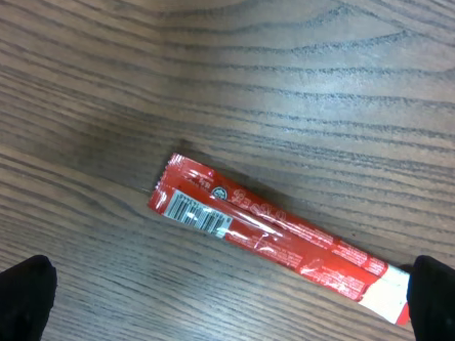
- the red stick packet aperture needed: 2.6cm
